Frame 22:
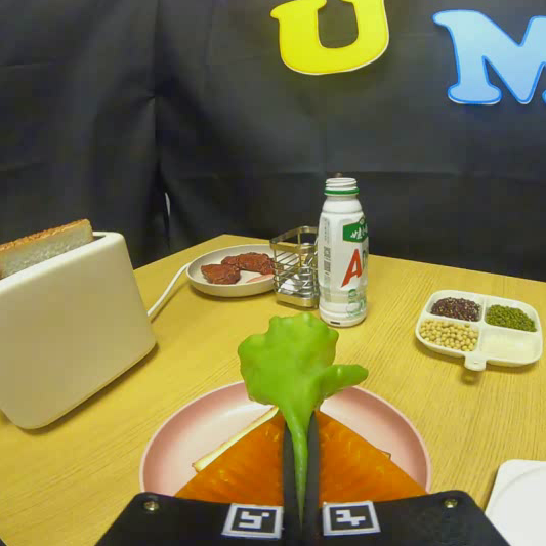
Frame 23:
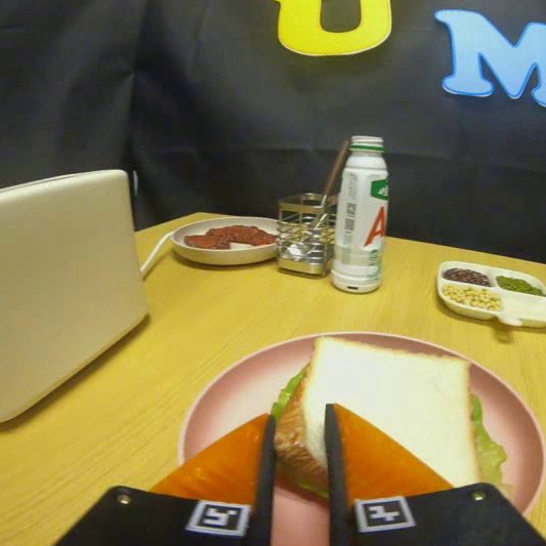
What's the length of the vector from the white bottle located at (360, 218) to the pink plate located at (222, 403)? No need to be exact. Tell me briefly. approx 260 millimetres
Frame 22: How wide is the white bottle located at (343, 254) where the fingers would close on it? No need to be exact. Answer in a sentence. My estimate is 59 millimetres.
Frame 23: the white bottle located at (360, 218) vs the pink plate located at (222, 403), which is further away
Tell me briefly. Probably the white bottle.
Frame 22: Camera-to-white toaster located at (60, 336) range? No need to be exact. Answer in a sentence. The white toaster located at (60, 336) sits about 243 millimetres away.
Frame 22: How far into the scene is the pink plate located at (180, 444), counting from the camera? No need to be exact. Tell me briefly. Around 223 millimetres.
